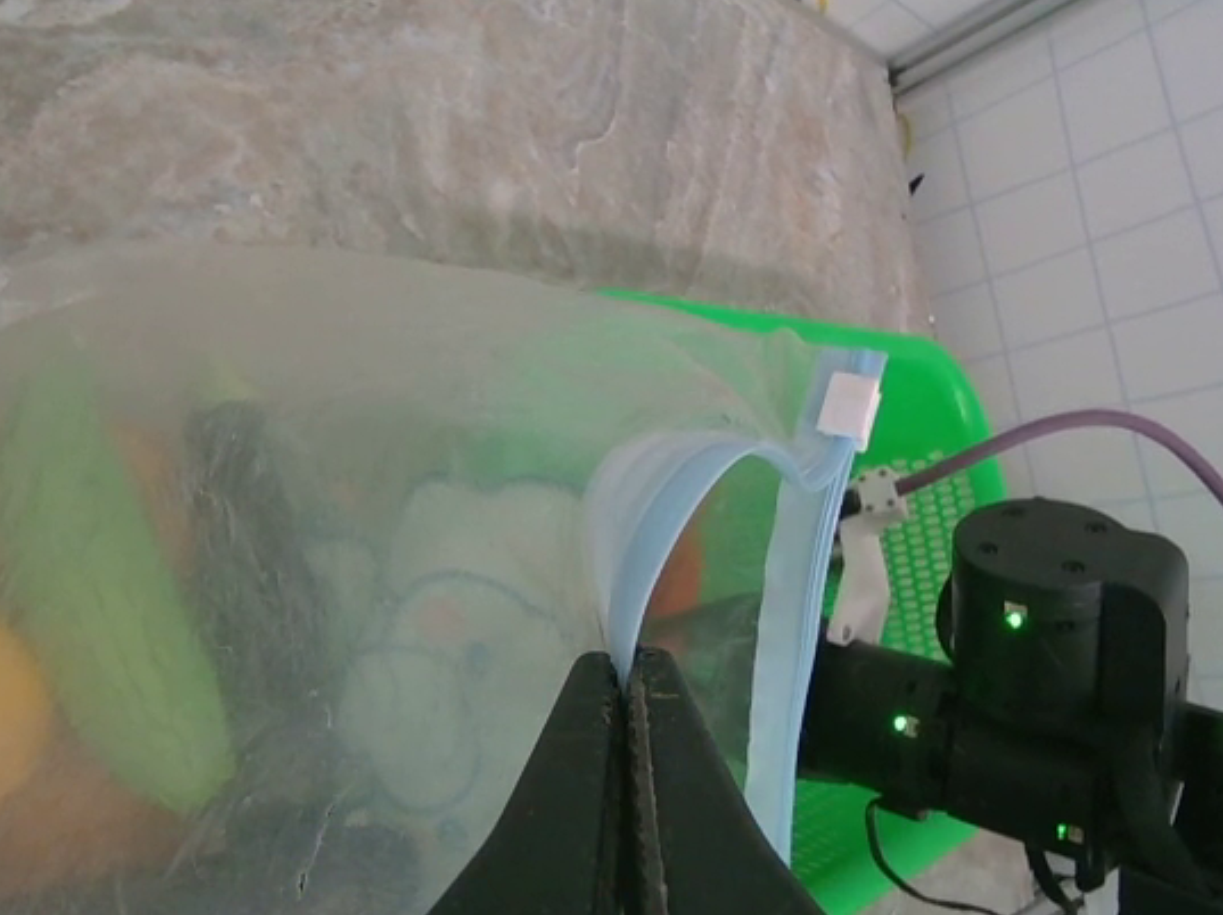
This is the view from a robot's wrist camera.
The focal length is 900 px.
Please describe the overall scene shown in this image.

The view looks down on a stone-patterned surface on which a large translucent bag and a perforated green basket are placed. Two black robotic grippers are positioned at the mouth of the bag, through which several colourful items can be seen. A pale tiled floor is visible at the upper right.

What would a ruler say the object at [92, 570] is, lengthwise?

14.0 cm

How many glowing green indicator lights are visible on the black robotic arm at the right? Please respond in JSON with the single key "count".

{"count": 3}

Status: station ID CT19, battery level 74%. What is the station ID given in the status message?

The station ID is CT19.

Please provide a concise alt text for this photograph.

A black gripper holds the edge of a translucent bag with a blue seal, near a green basket and a black robotic arm.

